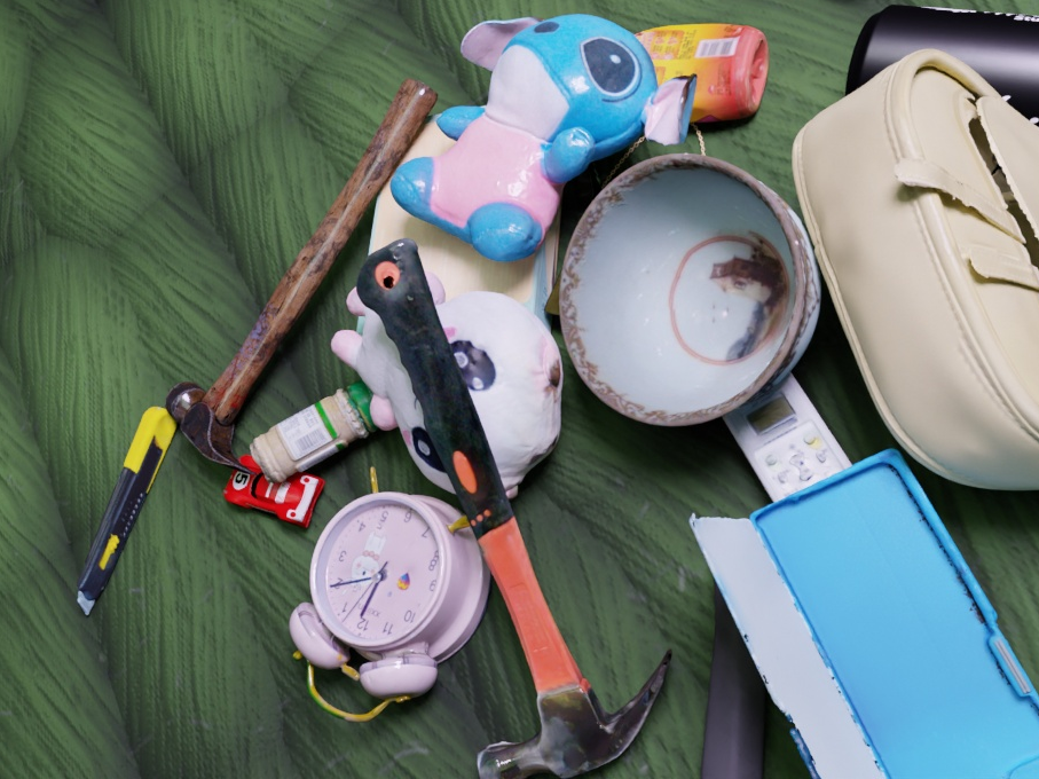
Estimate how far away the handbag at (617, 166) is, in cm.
74.6
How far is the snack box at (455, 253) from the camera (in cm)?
79.3
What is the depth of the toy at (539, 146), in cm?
70.8
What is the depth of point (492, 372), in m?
0.655
